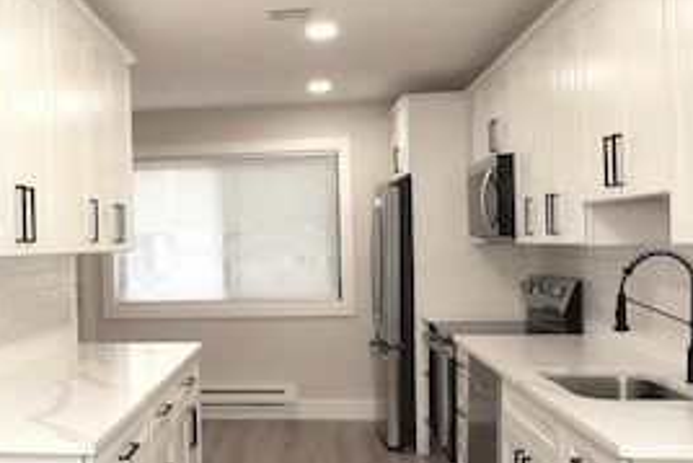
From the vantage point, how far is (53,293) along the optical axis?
3.61 m

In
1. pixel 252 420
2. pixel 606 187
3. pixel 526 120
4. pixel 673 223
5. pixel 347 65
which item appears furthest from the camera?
pixel 252 420

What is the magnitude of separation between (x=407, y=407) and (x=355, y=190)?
182 cm

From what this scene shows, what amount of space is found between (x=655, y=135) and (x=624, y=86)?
11.5 inches

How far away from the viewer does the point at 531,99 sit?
12.9ft

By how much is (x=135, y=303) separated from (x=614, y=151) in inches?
164

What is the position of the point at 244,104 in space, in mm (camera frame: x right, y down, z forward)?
(-837, -998, 5989)

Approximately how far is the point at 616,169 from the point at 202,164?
3867 mm

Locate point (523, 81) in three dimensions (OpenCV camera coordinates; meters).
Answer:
(0.82, -0.73, 4.04)

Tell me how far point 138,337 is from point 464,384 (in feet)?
10.2

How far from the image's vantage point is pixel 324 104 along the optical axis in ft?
20.1

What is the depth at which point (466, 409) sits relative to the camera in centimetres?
379

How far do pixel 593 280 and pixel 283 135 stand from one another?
109 inches

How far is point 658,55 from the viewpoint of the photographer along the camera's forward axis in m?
2.54

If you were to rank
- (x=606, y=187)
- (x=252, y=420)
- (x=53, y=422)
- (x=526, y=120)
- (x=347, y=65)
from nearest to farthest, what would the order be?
(x=53, y=422) → (x=606, y=187) → (x=526, y=120) → (x=347, y=65) → (x=252, y=420)

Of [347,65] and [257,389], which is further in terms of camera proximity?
[257,389]

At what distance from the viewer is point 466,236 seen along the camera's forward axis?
5.23 metres

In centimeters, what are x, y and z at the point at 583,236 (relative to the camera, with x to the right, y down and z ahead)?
(90, 3, 332)

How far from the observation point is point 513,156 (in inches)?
168

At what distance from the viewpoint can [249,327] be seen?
606 centimetres

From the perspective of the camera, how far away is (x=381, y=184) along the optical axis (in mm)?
5557

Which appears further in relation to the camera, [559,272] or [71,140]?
[559,272]

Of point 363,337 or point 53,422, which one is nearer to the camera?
point 53,422
